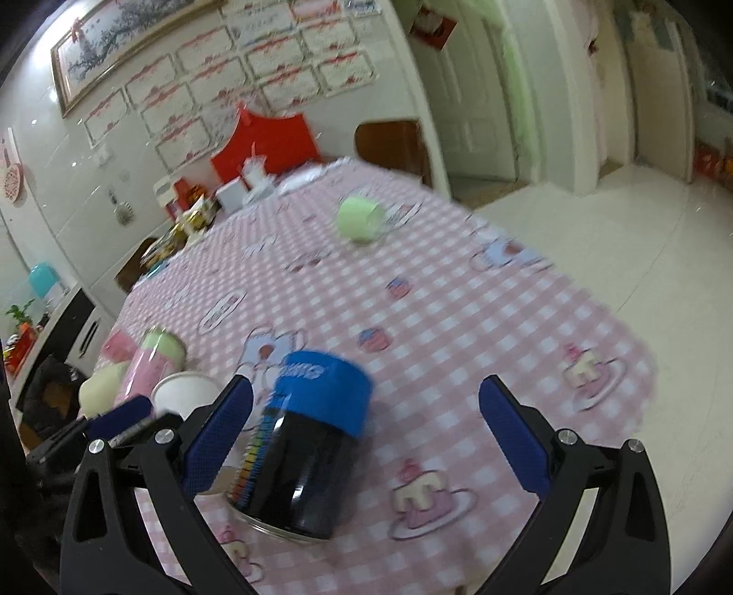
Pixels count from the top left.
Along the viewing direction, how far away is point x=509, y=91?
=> 138.2cm
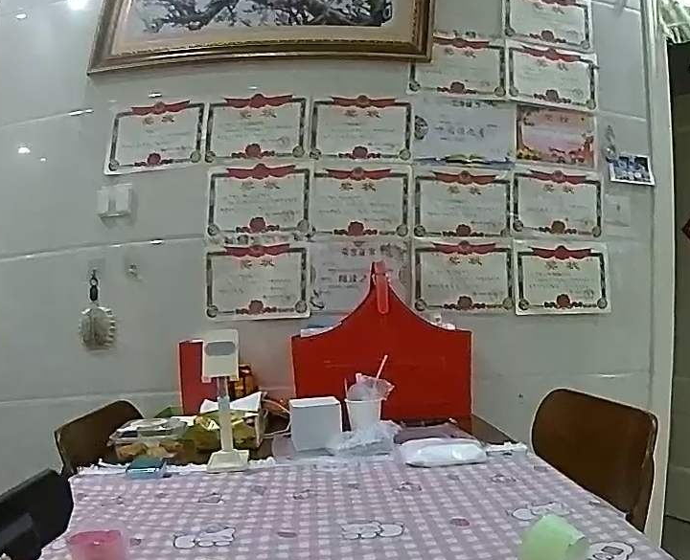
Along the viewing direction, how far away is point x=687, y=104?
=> 227.0cm
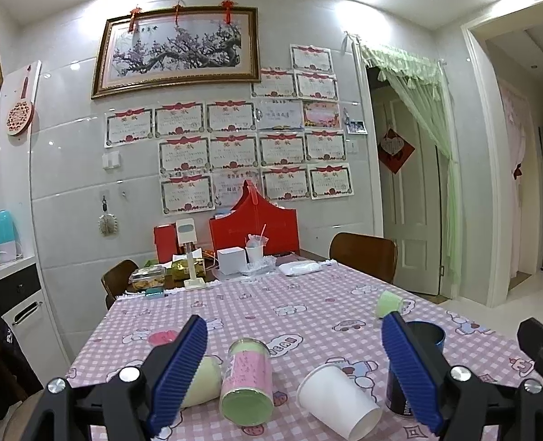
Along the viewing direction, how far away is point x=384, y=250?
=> 97.2cm
